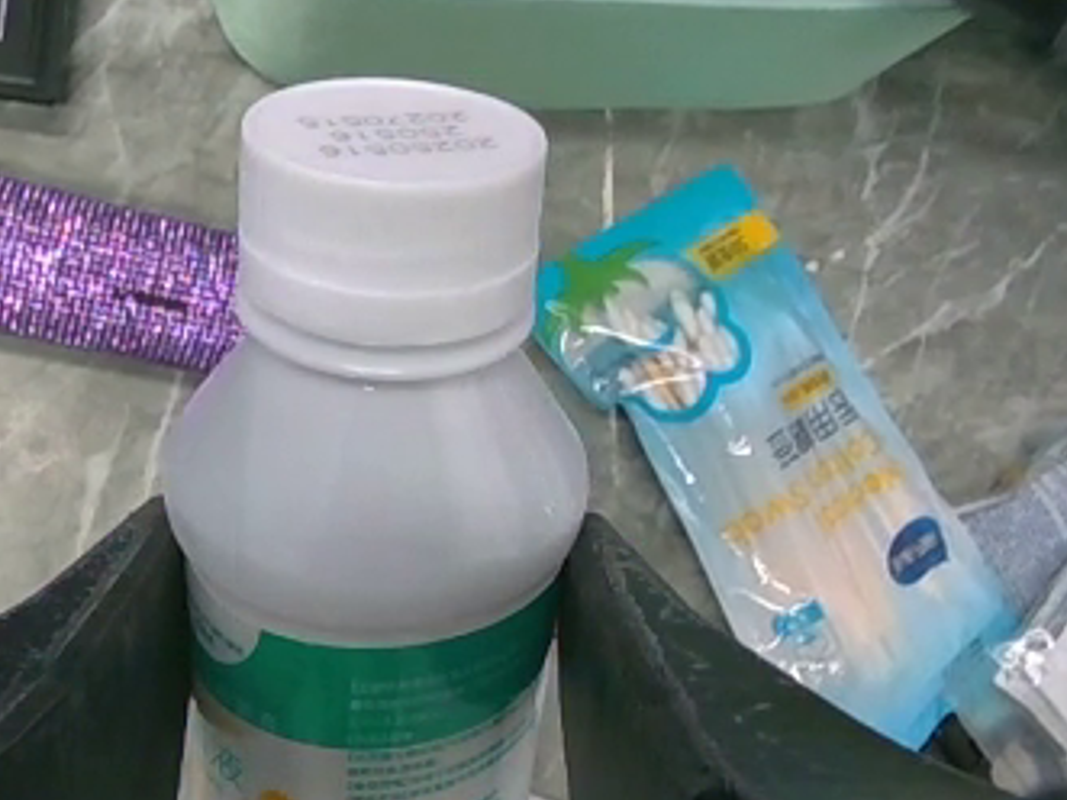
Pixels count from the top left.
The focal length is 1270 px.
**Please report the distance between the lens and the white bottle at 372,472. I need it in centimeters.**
Estimated at 11.8cm.

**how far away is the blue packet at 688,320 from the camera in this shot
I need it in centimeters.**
Maybe 37.0cm.

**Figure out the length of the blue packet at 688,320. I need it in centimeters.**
Best guess, 17.0cm.

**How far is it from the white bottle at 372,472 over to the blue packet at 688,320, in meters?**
About 0.266m.

